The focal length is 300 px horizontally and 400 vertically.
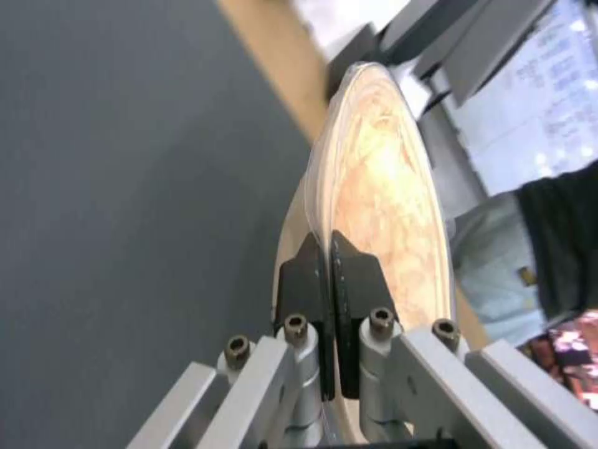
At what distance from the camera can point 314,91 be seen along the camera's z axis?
47.5 centimetres

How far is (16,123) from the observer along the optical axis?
14.9 centimetres

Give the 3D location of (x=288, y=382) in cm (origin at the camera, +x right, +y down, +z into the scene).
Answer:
(-0.3, 3.4, 9.0)

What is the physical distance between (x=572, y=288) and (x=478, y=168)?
180.6 cm

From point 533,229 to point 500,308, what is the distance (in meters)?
0.213

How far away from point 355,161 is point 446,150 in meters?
2.771

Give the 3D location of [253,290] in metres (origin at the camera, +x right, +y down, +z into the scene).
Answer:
(-0.033, 0.035, 0.231)

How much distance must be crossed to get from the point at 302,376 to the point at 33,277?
0.409ft

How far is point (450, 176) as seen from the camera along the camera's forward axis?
2695mm

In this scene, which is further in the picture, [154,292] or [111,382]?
[154,292]

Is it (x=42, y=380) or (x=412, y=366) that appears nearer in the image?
(x=412, y=366)

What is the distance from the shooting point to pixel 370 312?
10.5cm

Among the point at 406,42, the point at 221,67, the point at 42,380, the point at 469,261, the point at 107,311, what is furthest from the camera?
the point at 469,261

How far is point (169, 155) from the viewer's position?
0.703ft

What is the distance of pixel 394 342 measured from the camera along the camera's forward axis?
90 mm

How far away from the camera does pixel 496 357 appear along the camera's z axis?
0.266 ft

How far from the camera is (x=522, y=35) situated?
1.303 metres

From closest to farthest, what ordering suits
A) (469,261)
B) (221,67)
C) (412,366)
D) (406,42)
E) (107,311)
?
(412,366)
(107,311)
(221,67)
(406,42)
(469,261)

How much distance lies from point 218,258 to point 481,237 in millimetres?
1081

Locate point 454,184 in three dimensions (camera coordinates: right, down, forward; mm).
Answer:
(1397, -299, 2705)

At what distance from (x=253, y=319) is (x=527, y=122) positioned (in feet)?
9.006

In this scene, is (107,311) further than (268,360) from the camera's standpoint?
Yes

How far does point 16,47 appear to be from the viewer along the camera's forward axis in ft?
0.529
